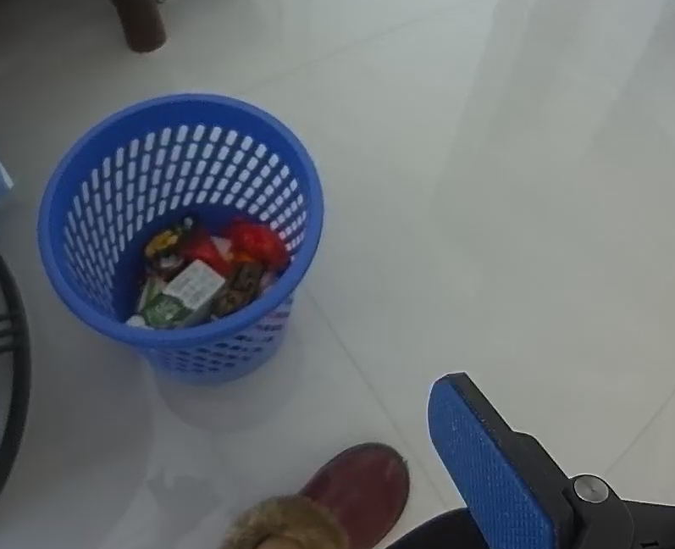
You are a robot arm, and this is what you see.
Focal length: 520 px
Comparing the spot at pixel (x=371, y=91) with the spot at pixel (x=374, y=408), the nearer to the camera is the spot at pixel (x=374, y=408).
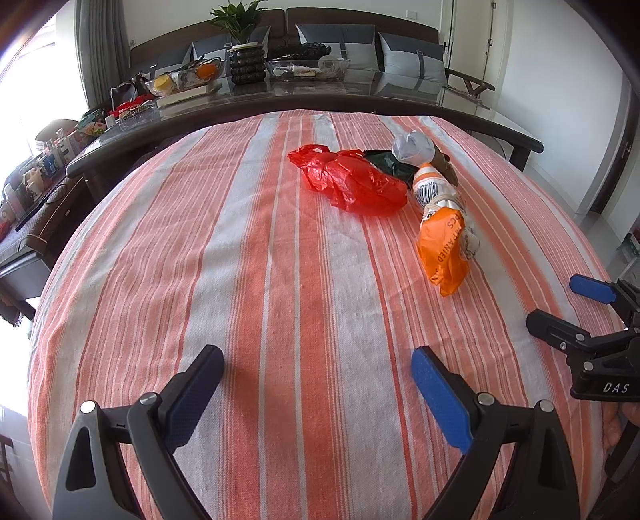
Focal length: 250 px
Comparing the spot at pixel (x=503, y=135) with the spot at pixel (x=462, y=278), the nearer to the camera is the spot at pixel (x=462, y=278).
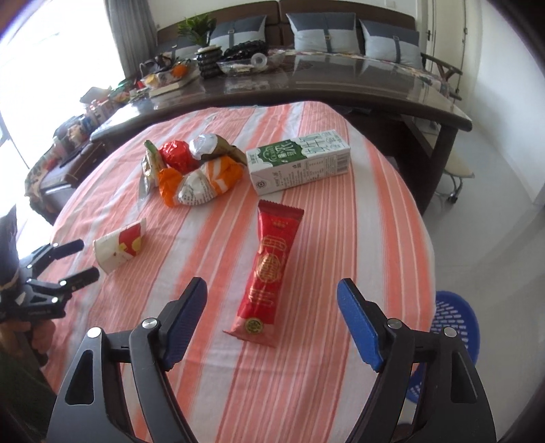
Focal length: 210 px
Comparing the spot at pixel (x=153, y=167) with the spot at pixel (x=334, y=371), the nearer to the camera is the spot at pixel (x=334, y=371).
